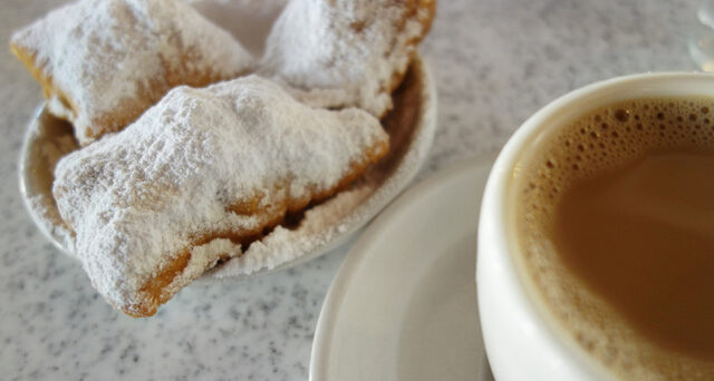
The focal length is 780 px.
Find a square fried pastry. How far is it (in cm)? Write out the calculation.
Location: (203, 183)
Endpoints: (76, 240), (367, 113)
Apparent size = √((367 − 76)² + (240 − 113)²) = 318 px
Real size ≈ 9.0 cm
Distance from the camera = focal length × real size ÷ apparent size = 780 × 9.0 ÷ 318 = 22.1 cm
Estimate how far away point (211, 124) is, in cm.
22.2
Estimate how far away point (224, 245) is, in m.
0.223
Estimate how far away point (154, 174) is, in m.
0.216
